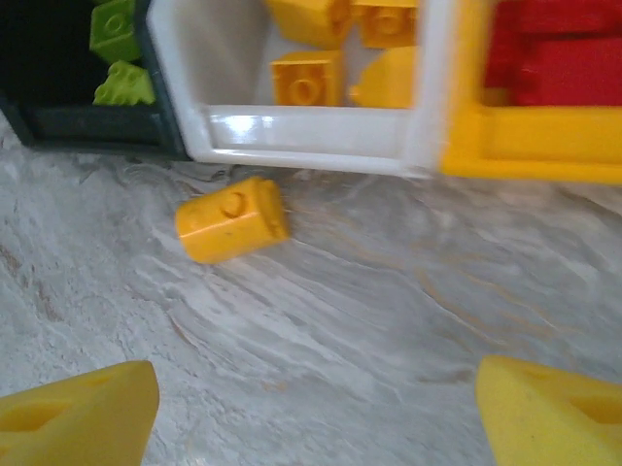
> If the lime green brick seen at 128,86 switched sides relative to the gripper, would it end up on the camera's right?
yes
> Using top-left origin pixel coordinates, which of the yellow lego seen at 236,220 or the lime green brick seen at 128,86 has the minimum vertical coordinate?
the lime green brick
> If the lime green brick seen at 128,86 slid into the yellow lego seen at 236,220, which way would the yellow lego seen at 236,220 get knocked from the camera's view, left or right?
right
